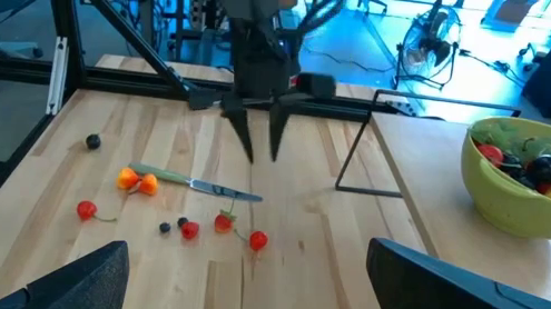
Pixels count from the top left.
* **end effector advance needed to reach the bowl at (528, 215) (mm):** 181
* **lateral move to align with the bowl at (528, 215) (mm; positive means right):** 245
